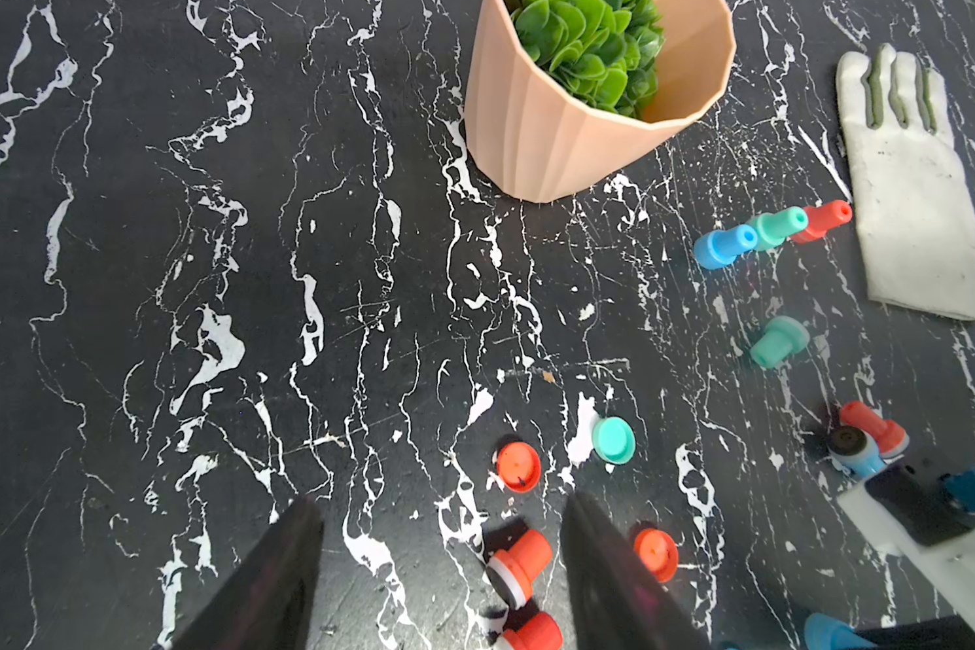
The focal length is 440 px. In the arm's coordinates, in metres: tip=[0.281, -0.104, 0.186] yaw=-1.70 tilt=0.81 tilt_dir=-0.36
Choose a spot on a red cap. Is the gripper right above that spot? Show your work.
Red cap: pixel (654, 544)
Spot straight below the gripper: (380, 458)
Offset right in the picture ≈ 0.169 m
Offset up in the picture ≈ -0.050 m
Picture right, in the arm's axes = (cos(yaw), sin(yaw)) = (cos(-1.70), sin(-1.70)) = (-0.129, -0.992)
Picture up, in the arm's axes = (-sin(yaw), cos(yaw)) = (0.992, -0.129)
Move = offset right * picture right + offset up * picture up = 0.169 * (-0.129, -0.992) + (-0.050) * (0.992, -0.129) = (-0.071, -0.161) m
New position = tip + move = (0.281, -0.104) + (-0.071, -0.161) = (0.210, -0.265) m
Distance to move = sqrt((-0.071)^2 + (-0.161)^2) = 0.176 m
Lined up (within 0.02 m)? 0.176 >= 0.02, so no
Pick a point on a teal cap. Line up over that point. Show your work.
Teal cap: pixel (610, 435)
Spot straight below the gripper: (380, 458)
Offset right in the picture ≈ 0.146 m
Offset up in the picture ≈ 0.010 m
Picture right, in the arm's axes = (cos(yaw), sin(yaw)) = (cos(-1.70), sin(-1.70)) = (-0.129, -0.992)
Picture up, in the arm's axes = (-sin(yaw), cos(yaw)) = (0.992, -0.129)
Move = offset right * picture right + offset up * picture up = 0.146 * (-0.129, -0.992) + 0.010 * (0.992, -0.129) = (-0.009, -0.146) m
New position = tip + move = (0.281, -0.104) + (-0.009, -0.146) = (0.272, -0.250) m
Distance to move = sqrt((-0.009)^2 + (-0.146)^2) = 0.146 m
Lined up before moving (within 0.02 m)? 0.146 >= 0.02, so no
